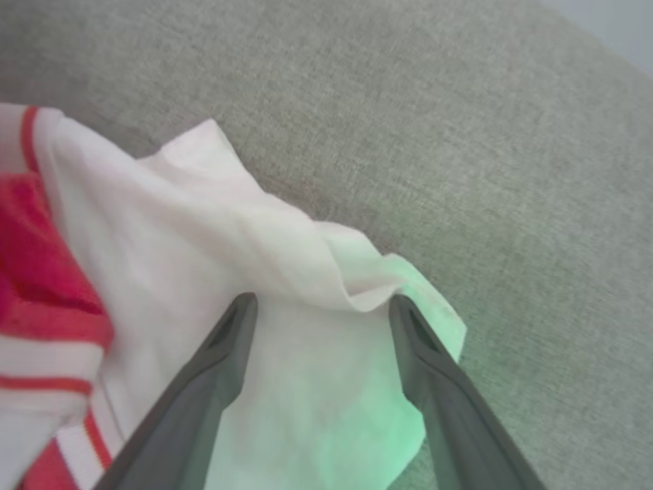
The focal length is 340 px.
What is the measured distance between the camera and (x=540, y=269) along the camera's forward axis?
14.3 cm

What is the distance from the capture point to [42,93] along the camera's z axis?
0.109 m

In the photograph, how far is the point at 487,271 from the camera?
137 mm

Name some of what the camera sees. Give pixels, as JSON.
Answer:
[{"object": "white sleeve", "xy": [188, 224]}]

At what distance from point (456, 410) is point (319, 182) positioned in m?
0.083

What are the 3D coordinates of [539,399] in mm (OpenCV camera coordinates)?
(86, 62, 138)

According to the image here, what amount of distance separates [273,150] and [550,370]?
0.141 meters

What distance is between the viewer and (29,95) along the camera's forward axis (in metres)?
0.108

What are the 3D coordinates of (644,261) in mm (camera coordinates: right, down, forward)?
(149, 8, 159)

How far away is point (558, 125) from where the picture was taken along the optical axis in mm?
154

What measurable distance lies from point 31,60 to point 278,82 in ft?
0.274

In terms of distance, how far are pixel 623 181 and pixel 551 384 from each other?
0.101 m

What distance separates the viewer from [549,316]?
142 millimetres

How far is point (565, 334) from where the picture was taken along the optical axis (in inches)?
5.65

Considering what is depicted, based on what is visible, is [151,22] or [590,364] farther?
[590,364]

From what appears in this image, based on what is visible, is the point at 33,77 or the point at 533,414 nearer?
the point at 33,77

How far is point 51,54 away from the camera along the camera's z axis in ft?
0.358
